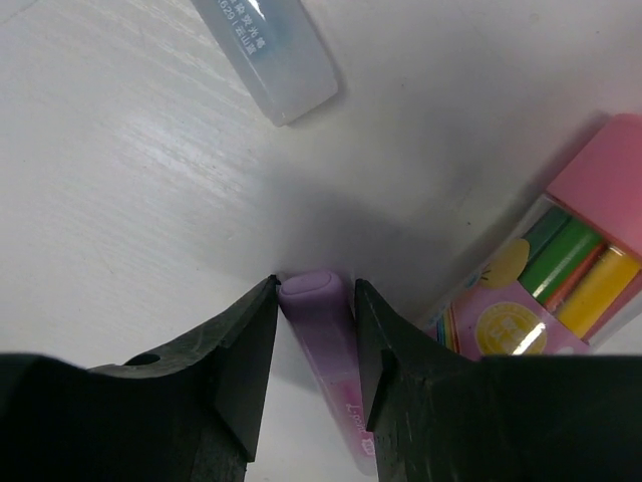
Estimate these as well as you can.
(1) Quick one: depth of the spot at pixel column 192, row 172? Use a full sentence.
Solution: The z-distance from the camera to the spot at pixel column 192, row 172 is 13.1 cm.
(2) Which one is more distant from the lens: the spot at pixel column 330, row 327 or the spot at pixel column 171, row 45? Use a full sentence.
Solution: Of the spot at pixel column 330, row 327 and the spot at pixel column 171, row 45, the one sitting further away is the spot at pixel column 330, row 327.
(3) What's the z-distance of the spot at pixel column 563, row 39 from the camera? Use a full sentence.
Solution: The distance between the lens and the spot at pixel column 563, row 39 is 11.1 cm.
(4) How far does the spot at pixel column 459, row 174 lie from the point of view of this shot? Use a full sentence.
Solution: From the viewpoint of this photo, the spot at pixel column 459, row 174 is 13.0 cm away.
